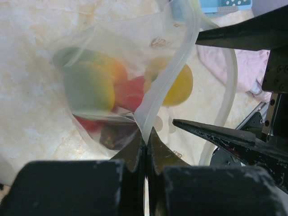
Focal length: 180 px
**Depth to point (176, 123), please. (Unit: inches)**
6.4 in

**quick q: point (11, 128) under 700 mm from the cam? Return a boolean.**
True

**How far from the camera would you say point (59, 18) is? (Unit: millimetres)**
314 mm

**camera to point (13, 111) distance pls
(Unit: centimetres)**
28.5 cm

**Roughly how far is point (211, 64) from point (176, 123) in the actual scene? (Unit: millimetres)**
382 mm

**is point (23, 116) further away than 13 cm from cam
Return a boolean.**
True

